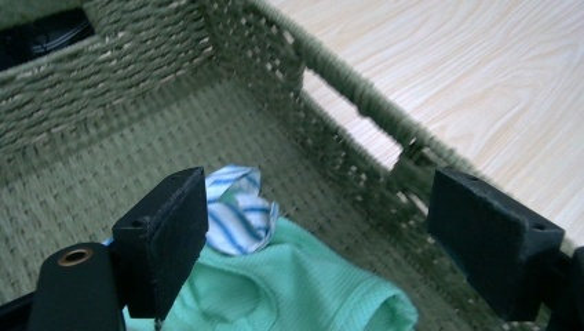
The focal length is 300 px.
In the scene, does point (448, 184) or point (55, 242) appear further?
point (55, 242)

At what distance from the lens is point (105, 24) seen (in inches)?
9.33

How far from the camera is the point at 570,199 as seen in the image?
0.241 m

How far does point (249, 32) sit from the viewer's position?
0.700 feet

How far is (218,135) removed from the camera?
270 millimetres

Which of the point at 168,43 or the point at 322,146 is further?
the point at 168,43

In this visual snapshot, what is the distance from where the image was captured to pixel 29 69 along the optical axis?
0.230m

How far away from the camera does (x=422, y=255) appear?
7.78 inches

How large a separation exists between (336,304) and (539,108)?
0.282 meters

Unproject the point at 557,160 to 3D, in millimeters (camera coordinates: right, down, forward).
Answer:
(231, -4, 259)

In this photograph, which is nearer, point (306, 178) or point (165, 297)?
point (165, 297)

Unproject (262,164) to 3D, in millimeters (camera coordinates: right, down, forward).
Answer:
(-25, -1, 255)

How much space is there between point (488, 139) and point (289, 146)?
181 millimetres

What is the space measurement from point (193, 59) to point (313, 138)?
165mm

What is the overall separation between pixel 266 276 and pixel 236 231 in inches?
1.34

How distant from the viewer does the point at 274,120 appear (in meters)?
0.276

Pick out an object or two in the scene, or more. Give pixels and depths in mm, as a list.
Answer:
- mint-green cloth (296, 295): 181 mm
- blue-and-white striped cloth (237, 207): 194 mm

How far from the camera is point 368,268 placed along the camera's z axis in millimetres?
214
